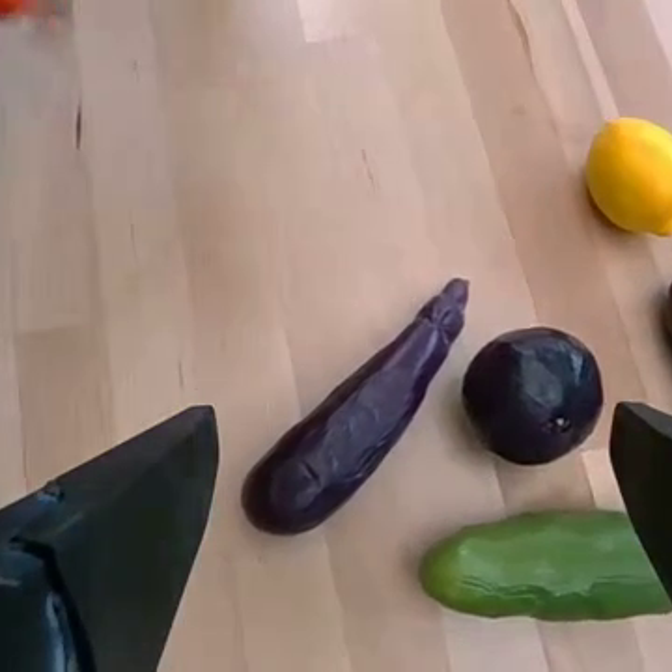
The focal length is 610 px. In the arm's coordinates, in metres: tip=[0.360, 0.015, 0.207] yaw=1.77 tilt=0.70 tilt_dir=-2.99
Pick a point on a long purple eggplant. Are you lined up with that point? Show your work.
Long purple eggplant: pixel (327, 454)
Where the gripper would land if lowered vertically: (354, 510)
Error right in the picture ≈ -0.013 m
Error up in the picture ≈ 0.024 m
Picture right, in the arm's axes = (cos(yaw), sin(yaw)) = (cos(1.77), sin(1.77)) = (-0.198, 0.980)
Picture up, in the arm's axes = (-sin(yaw), cos(yaw)) = (-0.980, -0.198)
Move = error right × picture right + error up × picture up = -0.013 × (-0.198, 0.980) + 0.024 × (-0.980, -0.198) = (-0.021, -0.017) m
Target = tip + move = (0.360, 0.015) + (-0.021, -0.017) = (0.339, -0.002) m
Length of the move = √((-0.021)² + (-0.017)²) = 0.027 m
Lined up (within 0.02 m)? 0.027 ≥ 0.02, so no
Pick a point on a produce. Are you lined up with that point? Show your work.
Produce: pixel (531, 381)
Where the gripper would land if lowered vertically: (354, 510)
Error right in the picture ≈ 0.081 m
Error up in the picture ≈ 0.056 m
Picture right, in the arm's axes = (cos(yaw), sin(yaw)) = (cos(1.77), sin(1.77)) = (-0.198, 0.980)
Picture up, in the arm's axes = (-sin(yaw), cos(yaw)) = (-0.980, -0.198)
Move = error right × picture right + error up × picture up = 0.081 × (-0.198, 0.980) + 0.056 × (-0.980, -0.198) = (-0.071, 0.068) m
Target = tip + move = (0.360, 0.015) + (-0.071, 0.068) = (0.289, 0.083) m
Length of the move = √((-0.071)² + 0.068²) = 0.098 m
Lined up (within 0.02 m)? 0.098 ≥ 0.02, so no
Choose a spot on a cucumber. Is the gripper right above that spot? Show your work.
Cucumber: pixel (544, 566)
Where the gripper would land if lowered vertically: (354, 510)
Error right in the picture ≈ 0.084 m
Error up in the picture ≈ -0.025 m
Picture right, in the arm's axes = (cos(yaw), sin(yaw)) = (cos(1.77), sin(1.77)) = (-0.198, 0.980)
Picture up, in the arm's axes = (-sin(yaw), cos(yaw)) = (-0.980, -0.198)
Move = error right × picture right + error up × picture up = 0.084 × (-0.198, 0.980) + (-0.025) × (-0.980, -0.198) = (0.008, 0.087) m
Target = tip + move = (0.360, 0.015) + (0.008, 0.087) = (0.368, 0.102) m
Length of the move = √(0.008² + 0.087²) = 0.087 m
Lined up (within 0.02 m)? 0.087 ≥ 0.02, so no
